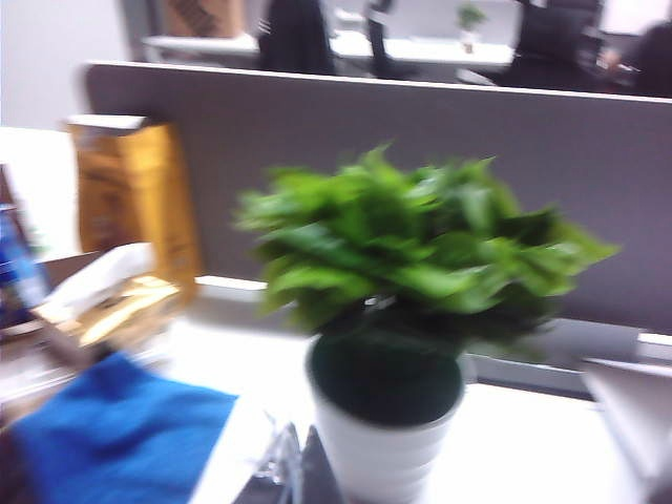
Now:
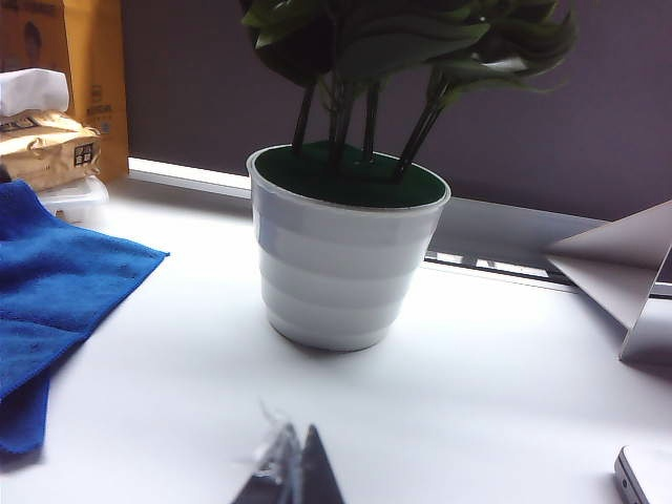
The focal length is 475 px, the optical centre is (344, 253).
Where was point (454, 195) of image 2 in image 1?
hidden
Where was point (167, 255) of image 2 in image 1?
[237, 398]
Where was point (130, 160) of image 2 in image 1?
[203, 276]
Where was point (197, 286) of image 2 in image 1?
[268, 432]
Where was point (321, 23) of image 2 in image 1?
[350, 308]
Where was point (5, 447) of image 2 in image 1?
out of view
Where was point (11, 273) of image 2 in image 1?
[127, 441]
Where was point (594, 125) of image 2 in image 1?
[622, 238]
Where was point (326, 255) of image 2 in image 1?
[367, 453]
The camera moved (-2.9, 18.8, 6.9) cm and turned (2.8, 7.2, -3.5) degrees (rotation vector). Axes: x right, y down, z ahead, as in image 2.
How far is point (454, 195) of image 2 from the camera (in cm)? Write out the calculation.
Same point in image 1: hidden, so can't triangulate
Estimated depth ≈ 63.8 cm
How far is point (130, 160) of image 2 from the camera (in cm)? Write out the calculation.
Same point in image 1: (203, 276)
Lens distortion: small
Without the rotation = (203, 276) rotated by (-2.8, -7.2, 3.5) degrees = (133, 290)
Disparity in y = 290 - 160 = 130 px
Pixels from centre = 290 - 253 = 37 px
Depth = (focal length * move down - pixels from centre * move ahead) / disparity = (475 * 18.8 - 37 * 6.9) / 130 = (8930 - 255.3) / 130 = 8674.7 / 130 = 66.7 cm
